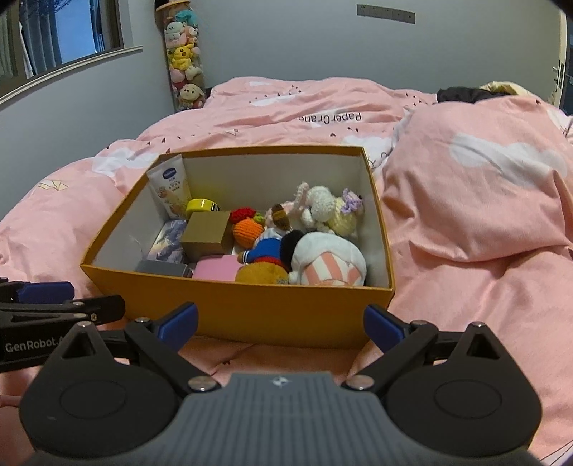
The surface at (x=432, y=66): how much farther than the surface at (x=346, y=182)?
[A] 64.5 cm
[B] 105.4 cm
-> B
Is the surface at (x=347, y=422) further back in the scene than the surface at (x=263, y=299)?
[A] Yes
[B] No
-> B
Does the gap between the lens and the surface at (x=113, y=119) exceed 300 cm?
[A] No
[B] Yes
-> A
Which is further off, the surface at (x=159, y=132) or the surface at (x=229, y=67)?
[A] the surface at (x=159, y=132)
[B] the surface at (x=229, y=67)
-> B
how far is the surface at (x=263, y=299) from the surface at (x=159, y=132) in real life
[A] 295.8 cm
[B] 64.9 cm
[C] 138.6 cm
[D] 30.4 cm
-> B
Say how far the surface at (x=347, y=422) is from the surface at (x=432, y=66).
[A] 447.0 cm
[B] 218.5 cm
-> B
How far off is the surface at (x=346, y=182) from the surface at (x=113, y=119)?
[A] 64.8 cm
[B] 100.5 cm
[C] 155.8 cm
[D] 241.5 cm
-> C
